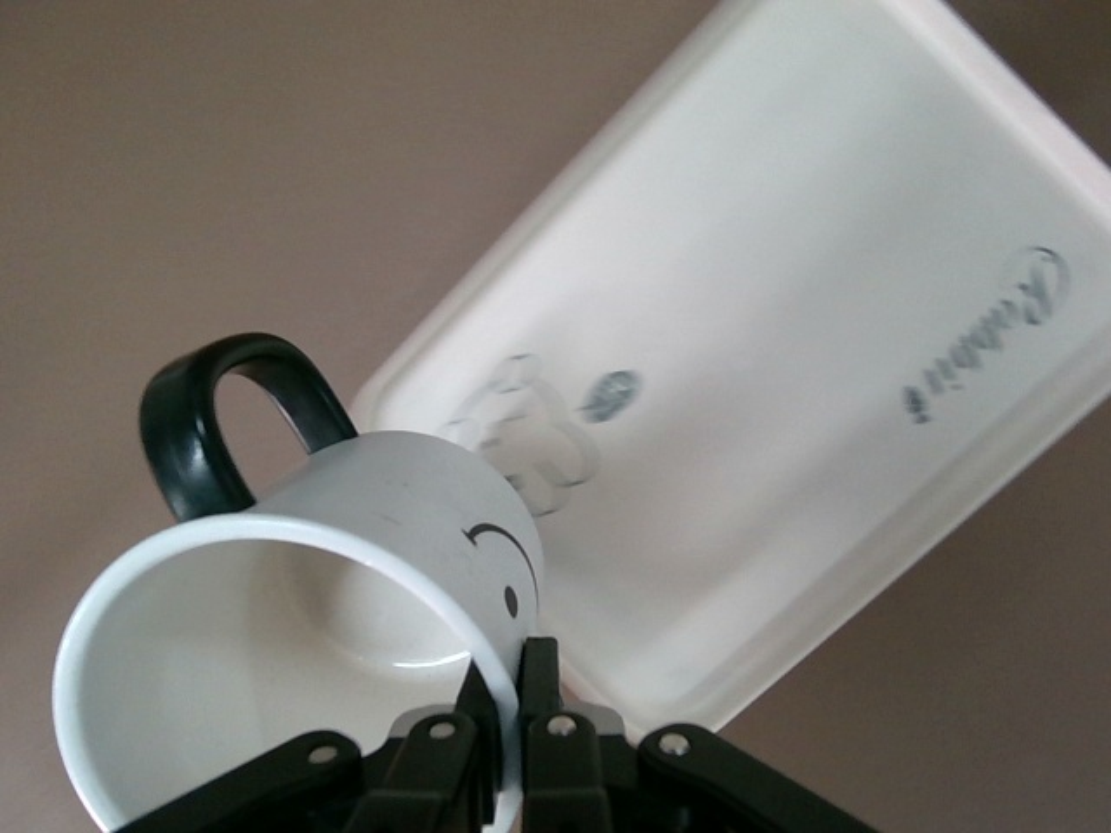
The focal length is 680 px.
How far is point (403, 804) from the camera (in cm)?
9.1
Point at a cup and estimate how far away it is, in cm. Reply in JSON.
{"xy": [334, 603], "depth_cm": 20.8}
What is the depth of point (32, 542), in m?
0.337
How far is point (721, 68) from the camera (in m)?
0.282
